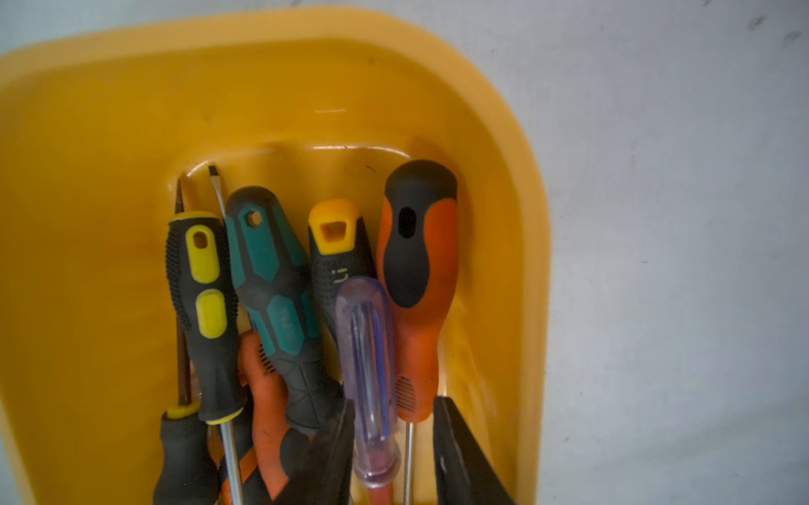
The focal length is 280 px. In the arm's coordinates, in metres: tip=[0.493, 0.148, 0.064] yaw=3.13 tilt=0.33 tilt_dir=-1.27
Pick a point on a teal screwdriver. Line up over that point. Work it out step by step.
Teal screwdriver: pixel (271, 272)
Spot straight below the gripper: (399, 395)
Offset right in the picture: about -0.048 m
Offset up in the picture: about 0.041 m
Picture right, in the arm's axes = (cos(yaw), sin(yaw)) = (cos(3.13), sin(3.13)) = (-1.000, 0.012)
Picture up, in the arm's axes = (-sin(yaw), cos(yaw)) = (-0.012, -1.000)
Move = offset right * picture right + offset up * picture up = -0.048 * (-1.000, 0.012) + 0.041 * (-0.012, -1.000) = (0.048, -0.042) m
Target = tip + move = (0.493, 0.148) + (0.048, -0.042) = (0.541, 0.106) m
Length of the move = sqrt(0.048^2 + (-0.042)^2) = 0.064 m
Lined up already (within 0.02 m)? 0.064 >= 0.02, so no
